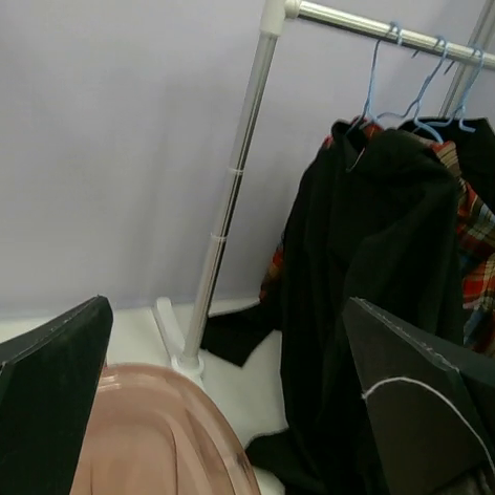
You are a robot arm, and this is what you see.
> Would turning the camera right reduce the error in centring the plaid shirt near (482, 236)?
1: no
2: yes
2
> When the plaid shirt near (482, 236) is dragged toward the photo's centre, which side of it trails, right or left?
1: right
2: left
1
